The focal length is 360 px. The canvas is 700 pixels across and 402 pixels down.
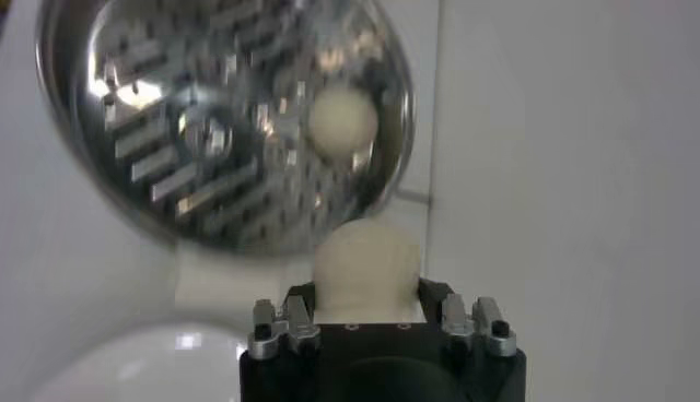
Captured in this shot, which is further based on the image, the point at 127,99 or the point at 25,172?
the point at 25,172

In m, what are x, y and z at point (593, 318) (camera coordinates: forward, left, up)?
(0.383, -0.258, -0.119)

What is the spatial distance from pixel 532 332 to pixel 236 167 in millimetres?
395

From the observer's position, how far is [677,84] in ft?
1.165

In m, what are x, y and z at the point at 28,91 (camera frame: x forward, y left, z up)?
(0.403, 0.365, 0.131)

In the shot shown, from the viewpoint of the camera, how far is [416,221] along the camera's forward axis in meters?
0.611

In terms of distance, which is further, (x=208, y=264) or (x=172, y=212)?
(x=172, y=212)

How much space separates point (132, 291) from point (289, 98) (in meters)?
0.289

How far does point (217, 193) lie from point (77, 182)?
7.99 inches

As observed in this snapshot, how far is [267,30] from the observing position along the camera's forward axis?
1.244 ft

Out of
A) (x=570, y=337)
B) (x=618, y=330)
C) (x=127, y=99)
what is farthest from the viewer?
(x=570, y=337)

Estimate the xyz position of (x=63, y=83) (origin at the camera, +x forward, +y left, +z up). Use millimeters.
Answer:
(268, 217, 93)

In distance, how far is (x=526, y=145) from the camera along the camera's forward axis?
19.47 inches

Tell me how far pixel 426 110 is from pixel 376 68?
29.4cm

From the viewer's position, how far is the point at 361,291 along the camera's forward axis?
0.213 metres

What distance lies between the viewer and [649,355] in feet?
1.101

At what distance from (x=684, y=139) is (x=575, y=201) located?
0.370ft

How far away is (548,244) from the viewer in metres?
0.442

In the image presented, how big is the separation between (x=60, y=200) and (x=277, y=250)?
26.2 cm

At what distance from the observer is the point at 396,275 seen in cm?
21.9

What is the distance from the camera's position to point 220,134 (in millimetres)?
346

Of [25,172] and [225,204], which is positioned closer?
[225,204]

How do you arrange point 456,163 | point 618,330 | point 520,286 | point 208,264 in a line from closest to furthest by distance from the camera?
1. point 208,264
2. point 618,330
3. point 520,286
4. point 456,163
